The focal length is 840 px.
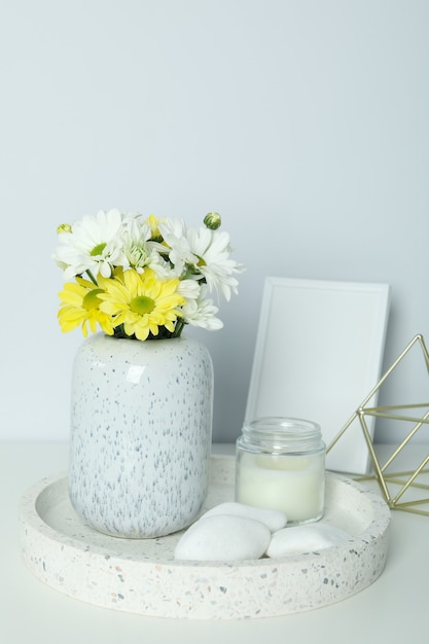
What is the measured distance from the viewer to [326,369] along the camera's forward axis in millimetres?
1146

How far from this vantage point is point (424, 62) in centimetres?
121

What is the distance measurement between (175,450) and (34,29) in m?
0.66

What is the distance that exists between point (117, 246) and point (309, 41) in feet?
1.82

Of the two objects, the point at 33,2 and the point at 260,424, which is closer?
the point at 260,424

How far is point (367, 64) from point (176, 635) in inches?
33.8

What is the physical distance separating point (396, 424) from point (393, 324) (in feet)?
0.50

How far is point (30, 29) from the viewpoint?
3.80 ft

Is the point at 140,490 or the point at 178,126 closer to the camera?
the point at 140,490

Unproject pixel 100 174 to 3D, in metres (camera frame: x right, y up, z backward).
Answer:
(-0.16, 0.21, -1.18)

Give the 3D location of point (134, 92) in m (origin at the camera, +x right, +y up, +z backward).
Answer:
(-0.11, 0.32, -1.18)

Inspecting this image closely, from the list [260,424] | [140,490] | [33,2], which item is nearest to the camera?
[140,490]

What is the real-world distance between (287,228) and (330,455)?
337 millimetres

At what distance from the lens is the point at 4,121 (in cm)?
117

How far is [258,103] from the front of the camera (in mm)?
1195

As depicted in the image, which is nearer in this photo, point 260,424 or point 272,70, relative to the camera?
point 260,424

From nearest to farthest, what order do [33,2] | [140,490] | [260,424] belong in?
[140,490]
[260,424]
[33,2]

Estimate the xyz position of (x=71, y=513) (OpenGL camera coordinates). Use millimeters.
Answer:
(-155, -208, -907)

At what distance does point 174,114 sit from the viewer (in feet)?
3.89

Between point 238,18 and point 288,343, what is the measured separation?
0.46 m

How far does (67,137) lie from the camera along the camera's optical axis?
3.86 feet

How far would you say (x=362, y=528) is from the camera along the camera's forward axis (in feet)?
2.86

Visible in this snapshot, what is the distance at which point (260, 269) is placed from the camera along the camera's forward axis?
1229 mm
